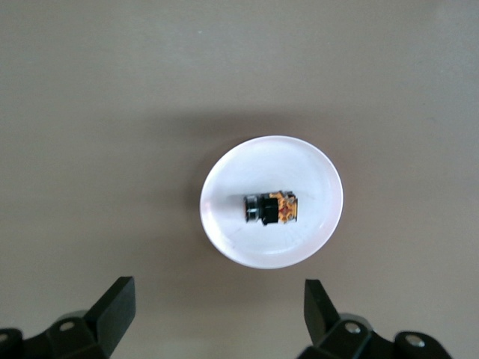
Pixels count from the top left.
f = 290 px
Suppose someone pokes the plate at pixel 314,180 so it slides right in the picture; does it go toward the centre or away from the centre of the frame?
away from the centre

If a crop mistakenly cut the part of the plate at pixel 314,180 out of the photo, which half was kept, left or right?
left

